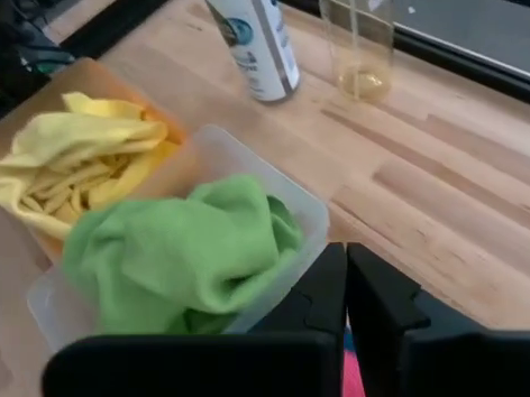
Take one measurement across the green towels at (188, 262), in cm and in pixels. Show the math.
Real size ~ 20.7 cm
Edges: (76, 288), (301, 237)
Size in pixels = sqrt((301 - 76)**2 + (288 - 237)**2) = 231 px
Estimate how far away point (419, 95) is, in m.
0.45
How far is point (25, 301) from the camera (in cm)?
42.5
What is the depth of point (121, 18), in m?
0.64
